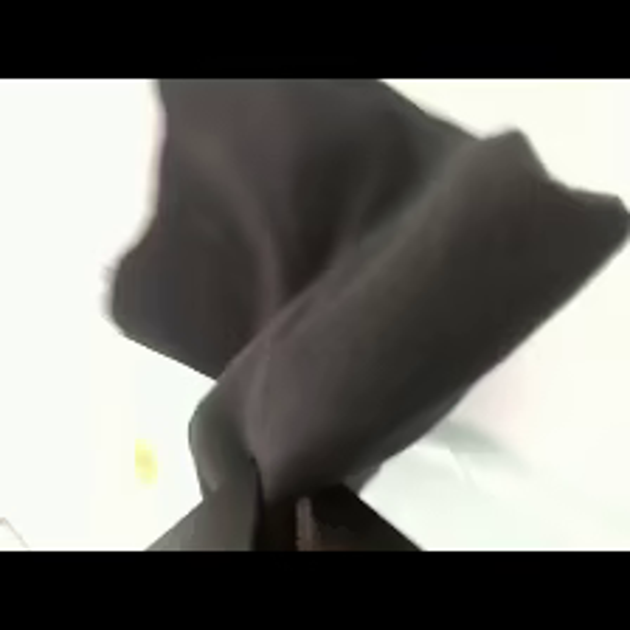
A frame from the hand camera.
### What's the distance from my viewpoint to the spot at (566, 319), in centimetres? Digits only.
25.2

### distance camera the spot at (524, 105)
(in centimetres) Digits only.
24.8

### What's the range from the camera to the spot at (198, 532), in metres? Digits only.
0.137

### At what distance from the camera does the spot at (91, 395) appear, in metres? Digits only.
0.553

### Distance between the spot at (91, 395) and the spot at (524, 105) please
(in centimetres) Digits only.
41.7

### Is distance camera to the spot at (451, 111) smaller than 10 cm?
No

